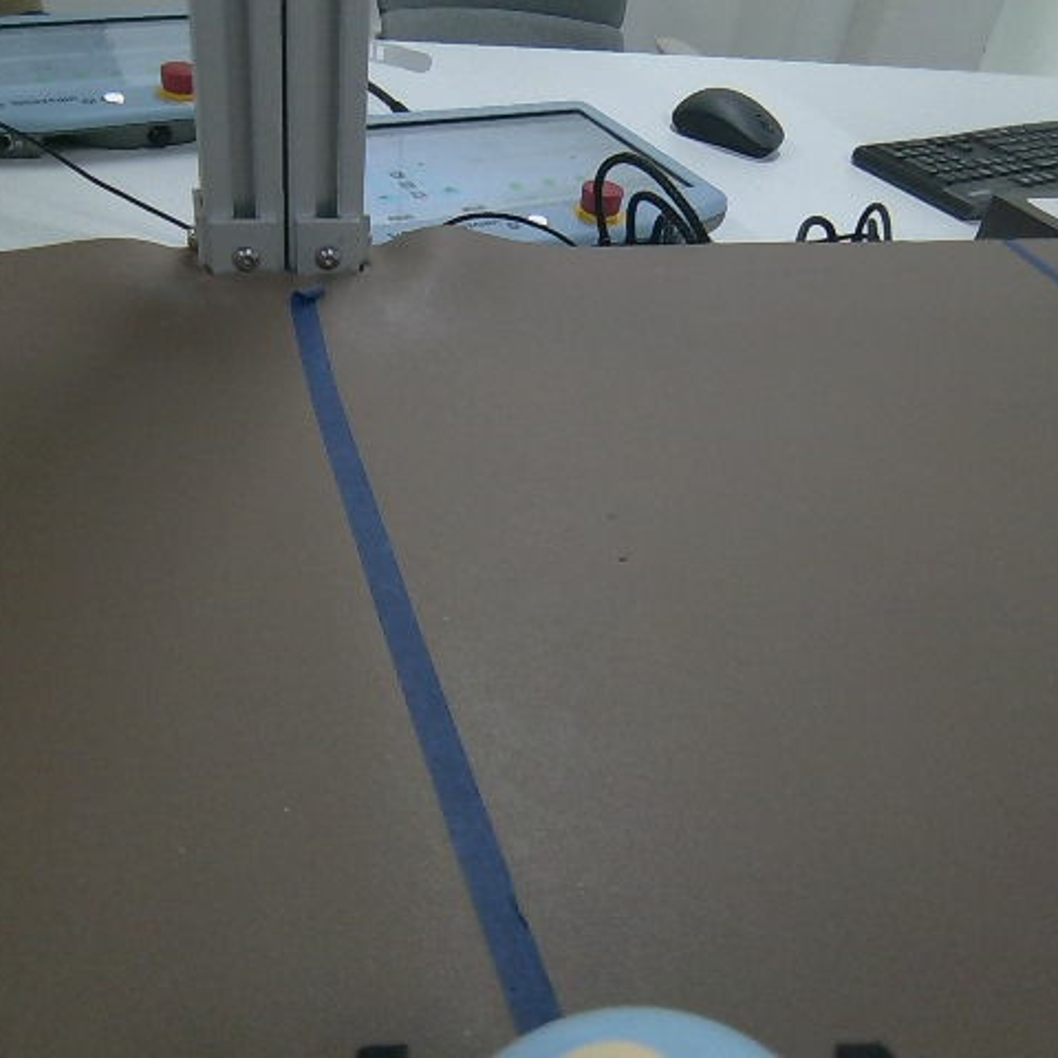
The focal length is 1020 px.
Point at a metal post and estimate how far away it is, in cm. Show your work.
Location: (283, 131)
Edge pixels: (197, 138), (366, 138)
Size in the image = 366 - 197 = 169 px
Real size ≈ 6.2 cm
Distance = focal length · real size / size in the image = 1020 · 6.2 / 169 = 37.4 cm
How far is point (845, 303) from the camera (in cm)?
47.3
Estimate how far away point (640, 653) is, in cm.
28.3
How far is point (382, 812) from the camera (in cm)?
23.3
